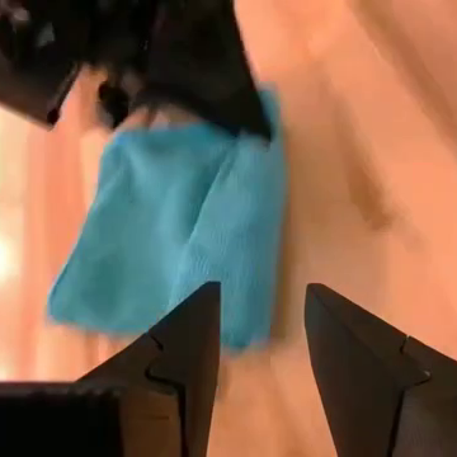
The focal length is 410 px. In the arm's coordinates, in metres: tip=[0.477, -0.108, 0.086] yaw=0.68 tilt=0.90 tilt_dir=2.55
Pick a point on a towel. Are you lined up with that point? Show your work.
Towel: at (166, 229)
Spot straight below the gripper: (329, 367)
Gap right in the image ≈ -0.082 m
Gap up in the image ≈ 0.080 m
Image right, in the arm's axes = (cos(yaw), sin(yaw)) = (cos(0.68), sin(0.68)) = (0.778, 0.629)
Image up, in the arm's axes = (-sin(yaw), cos(yaw)) = (-0.629, 0.778)
Move = gap right × image right + gap up × image up = -0.082 × (0.778, 0.629) + 0.080 × (-0.629, 0.778) = (-0.114, 0.011) m
Goal = tip + move = (0.477, -0.108) + (-0.114, 0.011) = (0.363, -0.097) m
Distance to move = √((-0.114)² + 0.011²) = 0.115 m
Lined up (within 0.02 m)? 0.115 ≥ 0.02, so no
